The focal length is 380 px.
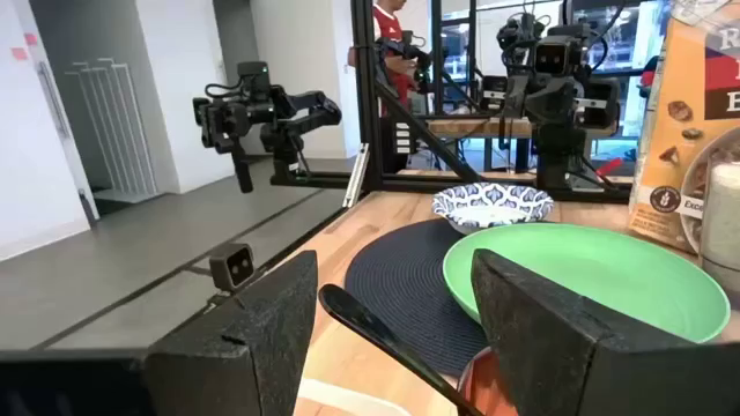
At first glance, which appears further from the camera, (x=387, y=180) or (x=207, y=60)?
(x=207, y=60)

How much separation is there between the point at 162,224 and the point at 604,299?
10.802ft

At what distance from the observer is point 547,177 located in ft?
2.277

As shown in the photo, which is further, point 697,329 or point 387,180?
point 387,180

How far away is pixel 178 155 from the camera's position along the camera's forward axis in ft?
11.450

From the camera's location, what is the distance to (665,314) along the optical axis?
34.1 centimetres

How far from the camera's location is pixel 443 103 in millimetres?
2353

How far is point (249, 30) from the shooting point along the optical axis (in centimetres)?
408.9

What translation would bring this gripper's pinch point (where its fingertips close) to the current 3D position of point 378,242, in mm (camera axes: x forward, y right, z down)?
(476, -1, 37)

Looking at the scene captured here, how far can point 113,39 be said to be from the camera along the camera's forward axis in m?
3.221

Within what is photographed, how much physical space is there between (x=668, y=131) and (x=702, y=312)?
0.735 feet

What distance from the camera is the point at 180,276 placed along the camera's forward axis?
7.240 feet

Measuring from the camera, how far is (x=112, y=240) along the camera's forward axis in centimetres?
278.2

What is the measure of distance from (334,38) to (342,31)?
119 mm

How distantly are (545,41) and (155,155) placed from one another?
3.758 metres

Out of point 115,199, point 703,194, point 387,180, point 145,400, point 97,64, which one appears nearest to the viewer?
point 145,400

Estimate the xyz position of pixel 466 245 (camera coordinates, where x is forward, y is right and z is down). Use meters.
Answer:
(0.475, 0.119, 0.049)

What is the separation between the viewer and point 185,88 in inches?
138.43

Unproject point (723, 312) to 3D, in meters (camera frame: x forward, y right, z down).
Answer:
(0.298, 0.280, 0.085)

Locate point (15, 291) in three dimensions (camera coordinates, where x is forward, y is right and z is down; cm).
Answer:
(216.2, -207.0, 49.6)

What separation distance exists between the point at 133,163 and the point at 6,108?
1.065 meters

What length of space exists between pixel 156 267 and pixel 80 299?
406mm

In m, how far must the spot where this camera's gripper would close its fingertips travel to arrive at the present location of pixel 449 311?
0.315

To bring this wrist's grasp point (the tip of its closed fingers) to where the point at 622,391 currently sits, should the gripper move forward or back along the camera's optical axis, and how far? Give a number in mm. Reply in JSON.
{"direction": "back", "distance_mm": 56}

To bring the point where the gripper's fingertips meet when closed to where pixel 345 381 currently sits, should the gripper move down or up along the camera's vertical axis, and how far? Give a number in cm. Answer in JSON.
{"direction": "down", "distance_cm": 13.2}

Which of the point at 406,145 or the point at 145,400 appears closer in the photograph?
the point at 145,400

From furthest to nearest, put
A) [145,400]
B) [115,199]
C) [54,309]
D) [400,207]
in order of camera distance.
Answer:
[115,199]
[54,309]
[400,207]
[145,400]
